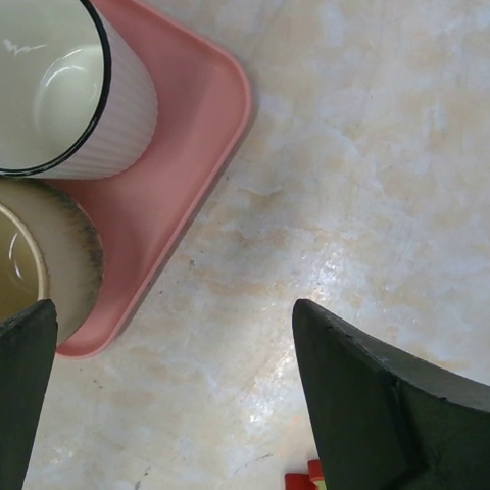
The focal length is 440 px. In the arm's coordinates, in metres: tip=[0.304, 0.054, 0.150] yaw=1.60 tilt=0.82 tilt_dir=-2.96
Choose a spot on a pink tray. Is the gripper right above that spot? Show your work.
Pink tray: pixel (142, 204)
Where the gripper would land: (212, 266)
Gap right in the picture ≈ -0.045 m
Gap up in the picture ≈ 0.040 m
Picture right, in the arm's axes = (cos(yaw), sin(yaw)) = (cos(1.60), sin(1.60)) = (-0.029, 1.000)
Picture up, in the arm's axes = (-sin(yaw), cos(yaw)) = (-1.000, -0.029)
Move = gap right · picture right + gap up · picture up = -0.045 · (-0.029, 1.000) + 0.040 · (-1.000, -0.029) = (-0.039, -0.046) m
New position = tip + move = (0.304, 0.054) + (-0.039, -0.046) = (0.265, 0.008) m
Length of the move = √((-0.039)² + (-0.046)²) = 0.060 m
Lined up (within 0.02 m)? 0.060 ≥ 0.02, so no
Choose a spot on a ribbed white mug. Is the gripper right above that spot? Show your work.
Ribbed white mug: pixel (40, 86)
Where the gripper would land: (212, 266)
Gap right in the picture ≈ -0.112 m
Gap up in the picture ≈ 0.116 m
Picture right, in the arm's axes = (cos(yaw), sin(yaw)) = (cos(1.60), sin(1.60)) = (-0.029, 1.000)
Picture up, in the arm's axes = (-sin(yaw), cos(yaw)) = (-1.000, -0.029)
Move = gap right · picture right + gap up · picture up = -0.112 · (-0.029, 1.000) + 0.116 · (-1.000, -0.029) = (-0.113, -0.115) m
New position = tip + move = (0.304, 0.054) + (-0.113, -0.115) = (0.191, -0.061) m
Length of the move = √((-0.113)² + (-0.115)²) = 0.161 m
Lined up (within 0.02 m)? 0.161 ≥ 0.02, so no
